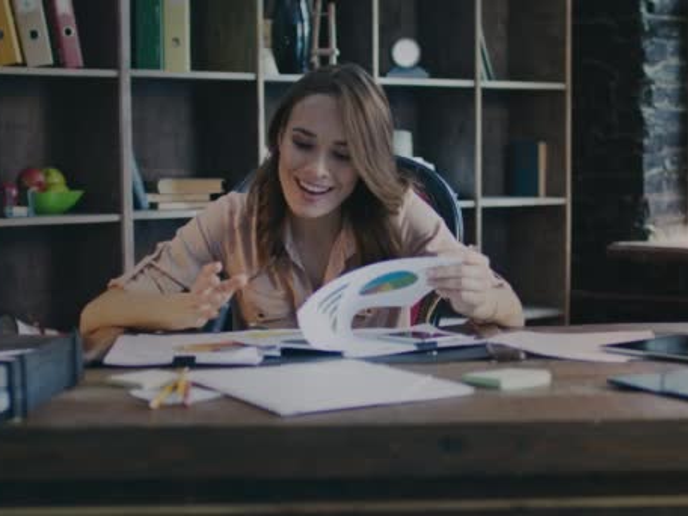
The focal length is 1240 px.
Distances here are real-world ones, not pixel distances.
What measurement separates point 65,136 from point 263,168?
1.56m

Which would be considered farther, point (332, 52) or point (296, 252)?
point (332, 52)

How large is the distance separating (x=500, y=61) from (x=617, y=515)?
3.61 metres

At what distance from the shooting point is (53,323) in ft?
13.4

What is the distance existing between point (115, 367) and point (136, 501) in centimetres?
44

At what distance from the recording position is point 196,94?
4260 mm

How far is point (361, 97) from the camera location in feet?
8.19

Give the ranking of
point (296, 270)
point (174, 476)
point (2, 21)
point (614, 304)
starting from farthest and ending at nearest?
point (614, 304)
point (2, 21)
point (296, 270)
point (174, 476)

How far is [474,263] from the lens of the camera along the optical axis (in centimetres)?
214

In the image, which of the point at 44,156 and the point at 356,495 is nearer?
the point at 356,495

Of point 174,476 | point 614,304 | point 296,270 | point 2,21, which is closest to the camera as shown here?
point 174,476

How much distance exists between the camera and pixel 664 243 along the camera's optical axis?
14.7 ft

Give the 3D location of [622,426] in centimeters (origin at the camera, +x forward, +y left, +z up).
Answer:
(138, -31, -19)

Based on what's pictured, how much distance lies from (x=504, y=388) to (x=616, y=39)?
3.21 meters

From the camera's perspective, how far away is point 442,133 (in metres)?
4.61

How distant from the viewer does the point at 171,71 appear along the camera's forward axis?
3827mm

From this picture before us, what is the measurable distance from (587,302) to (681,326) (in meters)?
2.42

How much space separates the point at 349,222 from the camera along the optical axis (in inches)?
102

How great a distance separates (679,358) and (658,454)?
0.47 meters

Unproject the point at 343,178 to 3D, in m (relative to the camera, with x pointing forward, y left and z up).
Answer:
(2.49, 0.00, 0.16)

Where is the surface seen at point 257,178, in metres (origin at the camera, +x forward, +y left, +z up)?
(2.64, 0.18, 0.17)

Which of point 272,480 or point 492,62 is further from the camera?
point 492,62

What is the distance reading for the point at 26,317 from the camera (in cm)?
400
